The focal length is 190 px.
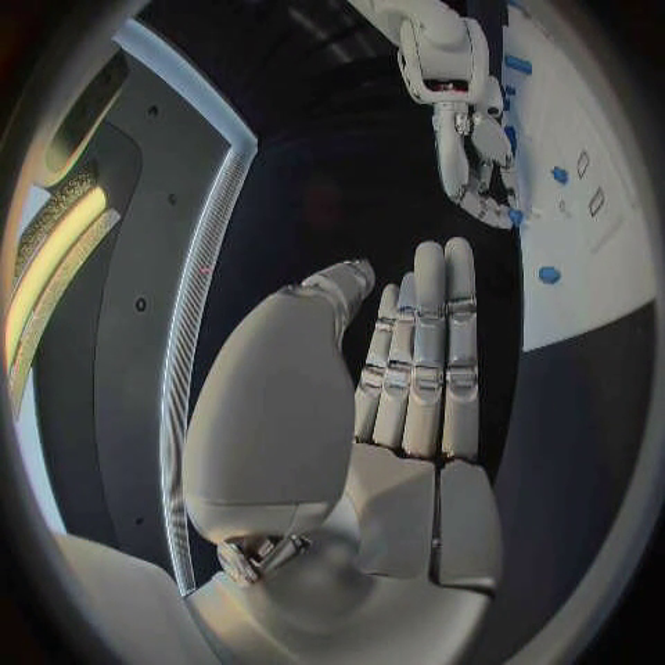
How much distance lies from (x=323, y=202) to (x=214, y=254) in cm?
92.8

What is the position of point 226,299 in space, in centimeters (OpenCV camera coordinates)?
(-70.5, -17.9, 112.1)

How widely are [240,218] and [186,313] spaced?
680 millimetres

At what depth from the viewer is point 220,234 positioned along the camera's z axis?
1.255 meters

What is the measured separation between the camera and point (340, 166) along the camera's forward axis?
2.891ft

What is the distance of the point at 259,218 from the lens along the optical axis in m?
1.100

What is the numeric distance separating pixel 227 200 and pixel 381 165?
1203mm

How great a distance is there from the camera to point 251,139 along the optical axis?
1286 millimetres

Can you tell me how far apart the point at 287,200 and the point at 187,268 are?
81.7 cm

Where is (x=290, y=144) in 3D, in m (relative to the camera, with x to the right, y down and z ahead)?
(-0.326, -1.108, 1.112)

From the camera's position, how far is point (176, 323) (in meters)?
1.066

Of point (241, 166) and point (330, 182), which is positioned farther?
point (241, 166)

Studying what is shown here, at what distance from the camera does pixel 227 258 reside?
3.904 feet

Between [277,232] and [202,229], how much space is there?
69.2cm

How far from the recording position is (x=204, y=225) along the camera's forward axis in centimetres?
114.7

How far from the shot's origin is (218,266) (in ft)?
4.054

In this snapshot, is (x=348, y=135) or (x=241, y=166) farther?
(x=241, y=166)

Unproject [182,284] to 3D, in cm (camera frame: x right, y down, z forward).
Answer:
(-107.9, -28.1, 107.9)

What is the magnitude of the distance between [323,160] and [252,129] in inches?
39.23

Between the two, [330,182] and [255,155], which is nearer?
[330,182]

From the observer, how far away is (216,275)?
1.224 metres
